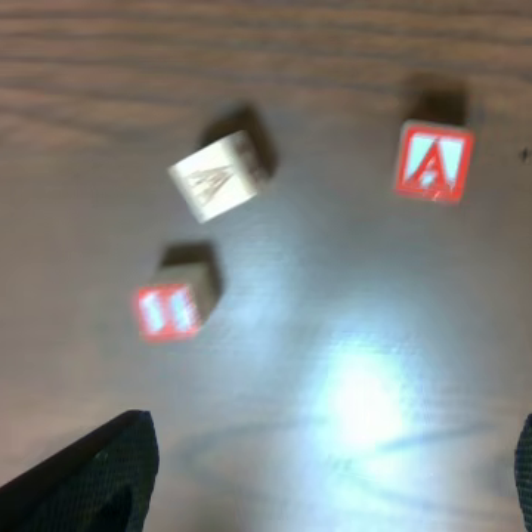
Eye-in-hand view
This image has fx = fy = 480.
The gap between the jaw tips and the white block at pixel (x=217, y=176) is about 0.158 metres.
